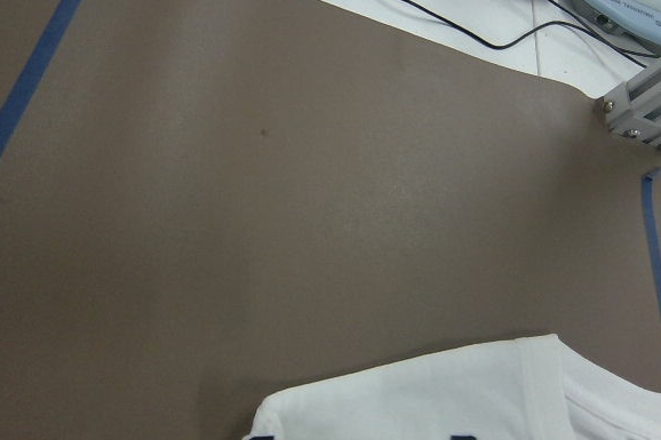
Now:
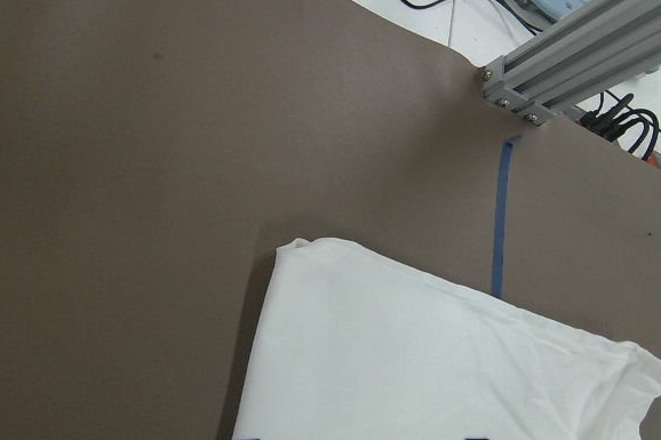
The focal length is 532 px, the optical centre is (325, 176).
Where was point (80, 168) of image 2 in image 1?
[205, 264]
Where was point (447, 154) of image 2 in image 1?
[584, 199]
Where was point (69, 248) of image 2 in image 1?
[204, 358]
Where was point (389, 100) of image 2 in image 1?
[510, 146]
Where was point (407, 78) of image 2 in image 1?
[524, 120]
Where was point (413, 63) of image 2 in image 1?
[526, 104]
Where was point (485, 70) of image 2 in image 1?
[605, 100]
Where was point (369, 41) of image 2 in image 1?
[477, 87]
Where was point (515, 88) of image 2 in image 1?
[646, 116]
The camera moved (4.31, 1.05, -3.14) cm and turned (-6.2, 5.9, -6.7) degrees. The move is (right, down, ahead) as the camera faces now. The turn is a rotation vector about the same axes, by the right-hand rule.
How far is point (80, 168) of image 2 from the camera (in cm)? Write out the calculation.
Match in image 1: (205, 264)
Lens distortion: small
Without the rotation = (205, 264) rotated by (6.2, -5.9, 6.7) degrees = (141, 189)
Disparity in x = 141 - 80 = 61 px
Pixels from centre = 141 - 325 = -184 px
Depth = (focal length * move right - pixels from centre * move ahead) / disparity = (532 * 4.31 - (-184) * (-3.14)) / 61 = (2292.92 - 577.76) / 61 = 1715.16 / 61 = 28.1 cm
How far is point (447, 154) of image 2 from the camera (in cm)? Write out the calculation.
Match in image 1: (584, 199)
Lens distortion: small
Without the rotation = (584, 199) rotated by (6.2, -5.9, 6.7) degrees = (518, 167)
Disparity in x = 518 - 447 = 71 px
Pixels from centre = 518 - 325 = 193 px
Depth = (focal length * move right - pixels from centre * move ahead) / disparity = (532 * 4.31 - 193 * (-3.14)) / 71 = (2292.92 - (-606.02)) / 71 = 2898.94 / 71 = 40.8 cm
